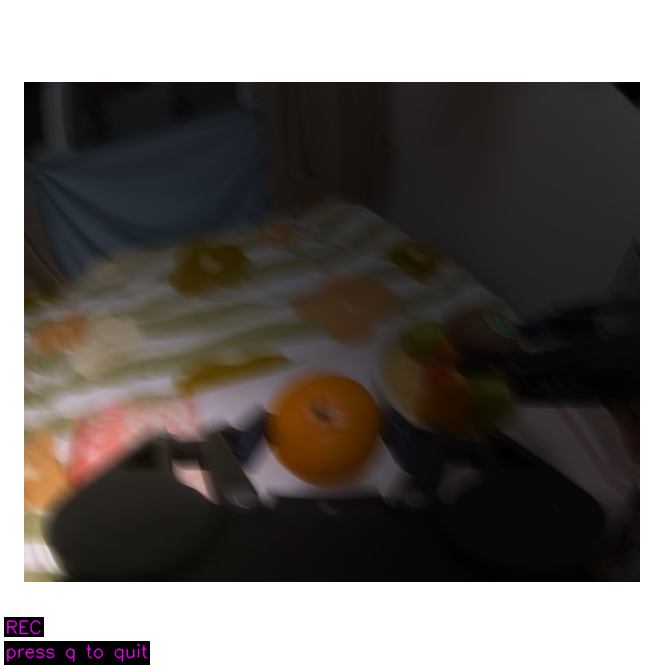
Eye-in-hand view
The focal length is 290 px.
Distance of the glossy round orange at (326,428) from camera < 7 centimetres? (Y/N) N
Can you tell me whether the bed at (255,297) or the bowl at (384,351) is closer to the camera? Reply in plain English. Closer: the bowl
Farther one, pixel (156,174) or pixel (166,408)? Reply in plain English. Pixel (156,174).
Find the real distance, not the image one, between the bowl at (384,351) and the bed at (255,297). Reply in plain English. Roughly 51.8 centimetres in a straight line.
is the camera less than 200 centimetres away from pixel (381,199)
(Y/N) Y
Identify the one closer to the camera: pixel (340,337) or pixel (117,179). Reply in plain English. Pixel (340,337) is nearer the lens.
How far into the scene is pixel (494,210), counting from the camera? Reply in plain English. The depth is 84.8 centimetres.
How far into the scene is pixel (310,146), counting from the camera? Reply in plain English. It's roughly 95.8 centimetres from the lens.
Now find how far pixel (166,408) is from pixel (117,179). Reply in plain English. Best guess: 126.9 centimetres.
